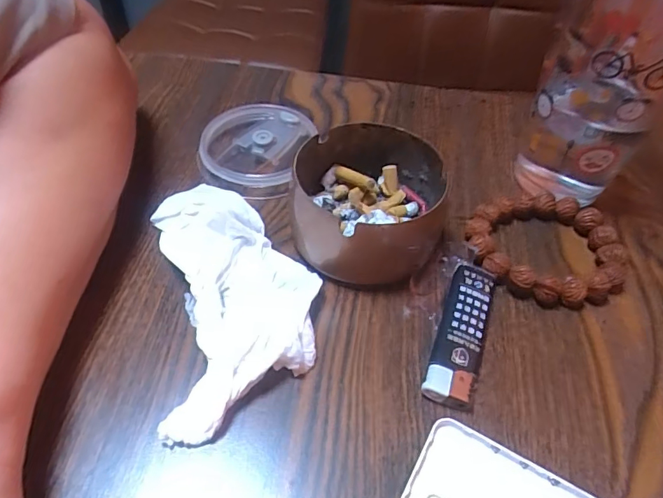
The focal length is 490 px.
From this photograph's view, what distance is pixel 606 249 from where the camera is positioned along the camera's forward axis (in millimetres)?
284

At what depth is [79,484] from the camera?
0.657 feet

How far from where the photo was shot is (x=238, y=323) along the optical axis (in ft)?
0.784

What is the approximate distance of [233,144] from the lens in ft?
1.097

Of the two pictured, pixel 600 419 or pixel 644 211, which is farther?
pixel 644 211

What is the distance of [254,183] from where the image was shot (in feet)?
1.021

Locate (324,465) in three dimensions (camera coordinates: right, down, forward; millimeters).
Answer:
(-3, 93, 209)

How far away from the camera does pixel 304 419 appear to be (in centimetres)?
22.2

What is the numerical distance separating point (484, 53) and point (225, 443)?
3.192ft

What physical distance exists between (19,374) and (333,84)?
12.35 inches

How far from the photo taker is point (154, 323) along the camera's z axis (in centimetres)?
25.2

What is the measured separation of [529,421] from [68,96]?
0.271 meters

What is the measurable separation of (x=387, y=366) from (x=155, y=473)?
11.4 cm

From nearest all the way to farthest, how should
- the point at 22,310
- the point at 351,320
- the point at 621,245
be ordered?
the point at 22,310 → the point at 351,320 → the point at 621,245

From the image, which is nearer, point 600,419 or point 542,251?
point 600,419

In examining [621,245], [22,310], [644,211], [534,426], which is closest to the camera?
[22,310]

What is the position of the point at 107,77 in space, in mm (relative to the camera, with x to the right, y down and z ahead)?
(-120, -92, 263)

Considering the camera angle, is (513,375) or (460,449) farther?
(513,375)

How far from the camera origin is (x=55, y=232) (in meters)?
0.220

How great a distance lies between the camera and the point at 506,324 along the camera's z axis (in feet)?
0.863

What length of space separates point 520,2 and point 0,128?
3.027 ft

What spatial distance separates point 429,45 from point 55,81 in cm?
84.2

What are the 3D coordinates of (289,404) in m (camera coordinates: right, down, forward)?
(-0.020, 0.072, 0.226)
